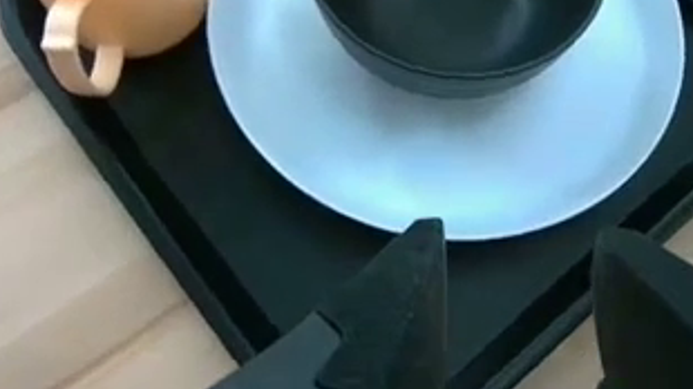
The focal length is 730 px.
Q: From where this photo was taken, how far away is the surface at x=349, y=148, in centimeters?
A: 38.2 centimeters
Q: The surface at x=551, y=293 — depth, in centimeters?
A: 35.9 centimeters
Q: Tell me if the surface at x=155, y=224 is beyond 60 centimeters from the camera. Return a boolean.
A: False
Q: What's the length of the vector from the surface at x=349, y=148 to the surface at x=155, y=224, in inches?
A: 4.0 inches
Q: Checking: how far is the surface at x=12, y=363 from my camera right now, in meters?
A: 0.362 meters
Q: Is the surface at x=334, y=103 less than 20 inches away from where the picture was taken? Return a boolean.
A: True
